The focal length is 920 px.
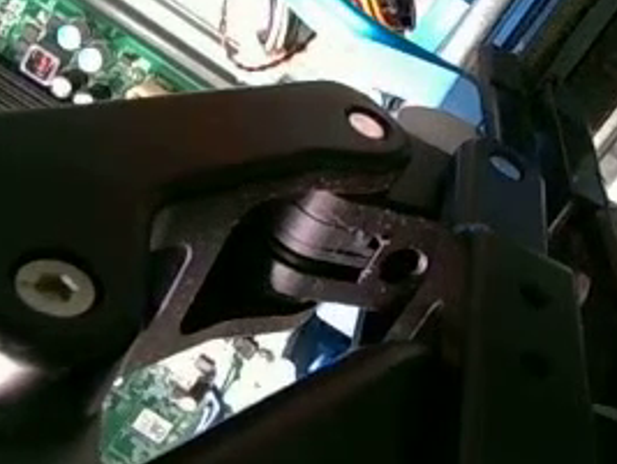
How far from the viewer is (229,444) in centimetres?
7.4

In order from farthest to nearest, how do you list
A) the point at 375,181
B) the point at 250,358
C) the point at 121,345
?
the point at 250,358 > the point at 375,181 > the point at 121,345

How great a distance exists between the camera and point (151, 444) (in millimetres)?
384

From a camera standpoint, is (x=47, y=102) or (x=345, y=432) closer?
(x=345, y=432)

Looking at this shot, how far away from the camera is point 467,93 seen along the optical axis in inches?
5.82

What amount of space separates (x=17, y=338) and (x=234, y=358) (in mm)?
293

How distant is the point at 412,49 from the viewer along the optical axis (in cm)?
15.8

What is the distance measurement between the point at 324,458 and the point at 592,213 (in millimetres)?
66

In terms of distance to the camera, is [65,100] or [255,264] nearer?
[255,264]

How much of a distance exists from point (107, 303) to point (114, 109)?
28 mm

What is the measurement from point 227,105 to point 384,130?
2.1 cm

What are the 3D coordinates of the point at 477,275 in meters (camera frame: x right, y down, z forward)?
(0.017, 0.004, 0.090)

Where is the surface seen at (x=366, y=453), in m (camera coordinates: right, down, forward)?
(0.005, 0.018, 0.077)

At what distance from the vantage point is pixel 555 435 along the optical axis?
0.075 m

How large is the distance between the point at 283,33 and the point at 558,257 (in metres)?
0.188

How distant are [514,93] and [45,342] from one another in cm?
9.5

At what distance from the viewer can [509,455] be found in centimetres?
7.1

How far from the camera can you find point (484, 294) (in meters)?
0.088

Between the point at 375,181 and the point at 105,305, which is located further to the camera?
the point at 375,181

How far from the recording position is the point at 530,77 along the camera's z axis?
0.499ft

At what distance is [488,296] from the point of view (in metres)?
0.088

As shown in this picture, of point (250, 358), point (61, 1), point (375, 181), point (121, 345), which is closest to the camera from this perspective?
point (121, 345)

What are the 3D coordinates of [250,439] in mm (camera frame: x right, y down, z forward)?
(-4, 16, 75)
